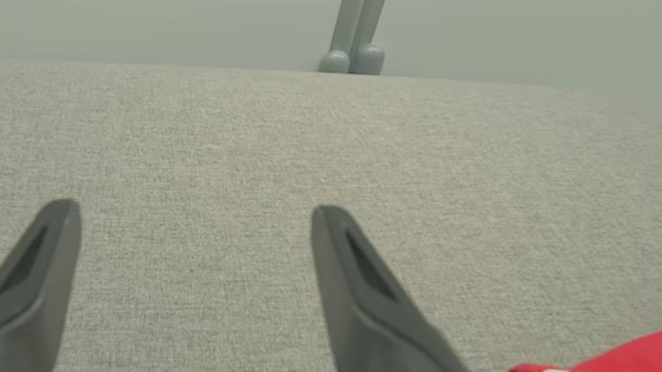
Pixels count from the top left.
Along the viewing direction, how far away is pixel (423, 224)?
The camera is 31.2 centimetres from pixel (423, 224).
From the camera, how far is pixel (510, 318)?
I'd say 27.7 centimetres.
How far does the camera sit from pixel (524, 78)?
Its depth is about 90.5 centimetres.
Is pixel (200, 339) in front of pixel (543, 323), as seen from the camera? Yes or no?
Yes.
